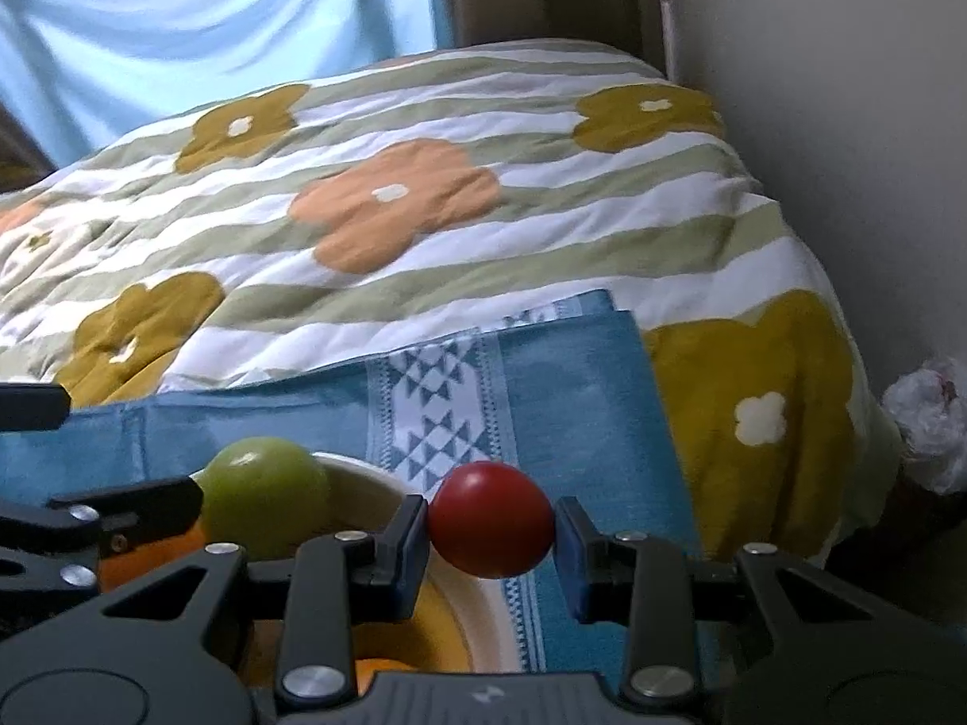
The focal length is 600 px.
the small red tomato at pixel (488,514) distance from viewpoint: 13.0 centimeters
breadth of the small red tomato at pixel (488,514): 2.9 centimeters
the lime at pixel (263,489) observed depth: 20.3 centimeters
straight-line distance the white bag at pixel (938,406) to the lime at pixel (263,489): 68.3 centimeters
depth at the white bag: 53.0 centimeters
